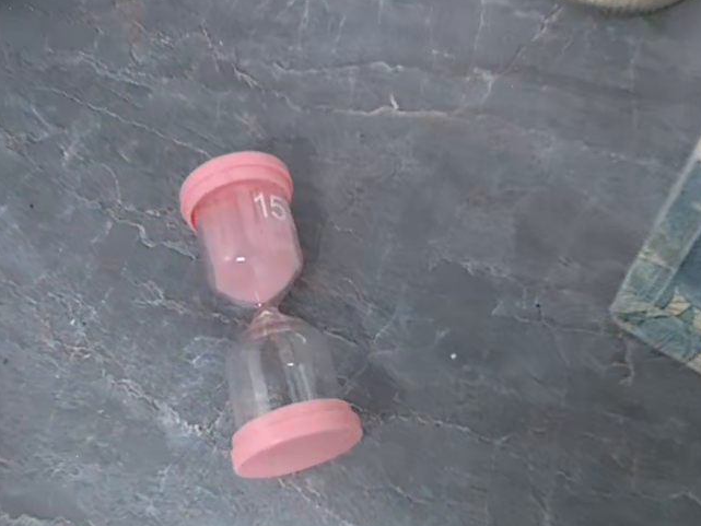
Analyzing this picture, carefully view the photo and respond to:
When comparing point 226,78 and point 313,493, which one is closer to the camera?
point 313,493

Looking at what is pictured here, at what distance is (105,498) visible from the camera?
0.26 metres

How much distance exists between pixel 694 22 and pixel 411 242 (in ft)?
0.47

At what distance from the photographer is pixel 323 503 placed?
25.5 centimetres

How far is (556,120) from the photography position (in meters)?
0.30

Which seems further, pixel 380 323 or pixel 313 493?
pixel 380 323

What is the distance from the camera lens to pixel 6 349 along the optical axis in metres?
0.29

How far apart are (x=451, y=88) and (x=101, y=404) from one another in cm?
18.7

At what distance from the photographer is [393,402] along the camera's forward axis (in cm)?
26.5

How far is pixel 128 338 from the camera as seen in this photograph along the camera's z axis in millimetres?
288

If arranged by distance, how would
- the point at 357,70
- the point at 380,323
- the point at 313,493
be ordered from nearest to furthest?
the point at 313,493 → the point at 380,323 → the point at 357,70

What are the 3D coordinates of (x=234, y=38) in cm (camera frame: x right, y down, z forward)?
(-5.6, -9.8, 34.1)

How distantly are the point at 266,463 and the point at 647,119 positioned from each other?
0.19 m

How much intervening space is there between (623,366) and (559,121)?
0.10 m

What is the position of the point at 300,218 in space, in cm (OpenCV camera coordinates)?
(-2.2, -1.7, 30.0)

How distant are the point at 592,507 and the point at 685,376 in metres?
0.05

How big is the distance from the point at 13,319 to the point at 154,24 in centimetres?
14.8

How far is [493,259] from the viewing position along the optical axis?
28.1cm

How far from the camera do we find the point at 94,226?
1.020ft

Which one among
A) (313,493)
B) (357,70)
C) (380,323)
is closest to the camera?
(313,493)

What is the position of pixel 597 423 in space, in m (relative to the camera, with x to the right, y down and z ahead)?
(0.081, 0.050, 0.254)

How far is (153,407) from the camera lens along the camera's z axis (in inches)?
10.85
